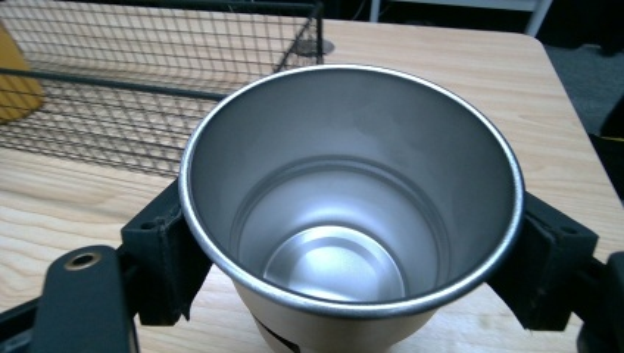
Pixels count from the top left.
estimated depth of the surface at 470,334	154 millimeters
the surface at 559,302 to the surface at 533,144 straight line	216 millimeters
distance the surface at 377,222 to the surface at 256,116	61 millimeters
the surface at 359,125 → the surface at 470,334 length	124 millimeters
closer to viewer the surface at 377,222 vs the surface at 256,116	the surface at 256,116
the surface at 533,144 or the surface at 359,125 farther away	the surface at 533,144
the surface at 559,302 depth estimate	67 millimeters
